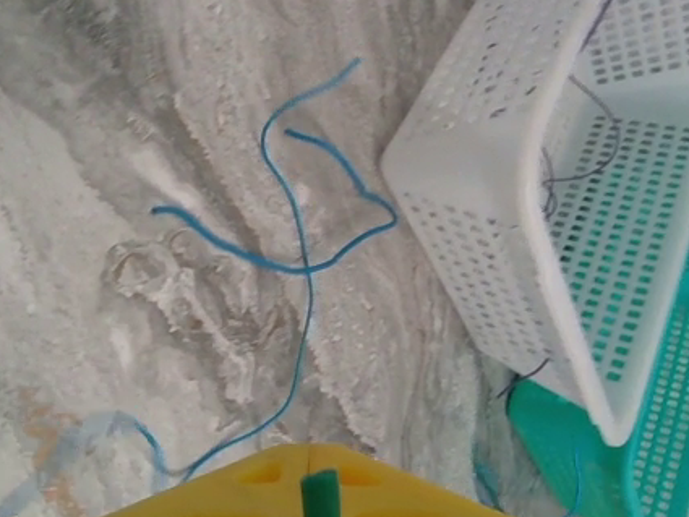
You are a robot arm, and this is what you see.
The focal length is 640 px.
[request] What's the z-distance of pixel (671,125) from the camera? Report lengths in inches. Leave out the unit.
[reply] 21.6
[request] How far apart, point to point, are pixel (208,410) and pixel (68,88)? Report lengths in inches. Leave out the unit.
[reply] 5.7
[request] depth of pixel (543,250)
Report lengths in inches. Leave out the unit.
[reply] 10.9
